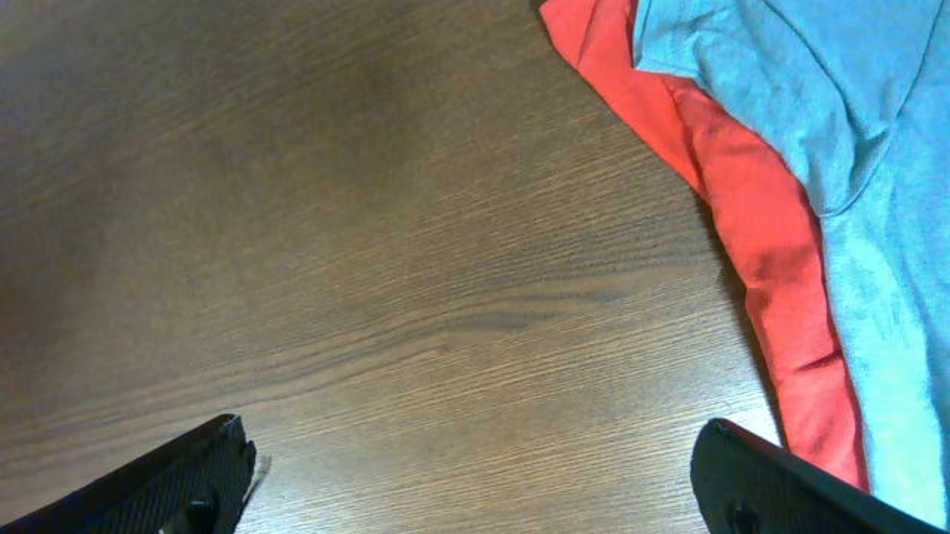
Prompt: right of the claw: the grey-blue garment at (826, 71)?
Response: Yes

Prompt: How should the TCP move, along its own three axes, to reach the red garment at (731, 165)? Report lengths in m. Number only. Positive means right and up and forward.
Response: 0.120, 0.021, 0.152

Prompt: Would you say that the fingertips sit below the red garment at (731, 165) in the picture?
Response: Yes

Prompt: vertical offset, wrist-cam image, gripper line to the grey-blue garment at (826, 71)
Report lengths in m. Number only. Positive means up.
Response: 0.062

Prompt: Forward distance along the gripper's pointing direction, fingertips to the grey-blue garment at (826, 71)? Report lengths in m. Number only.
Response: 0.151

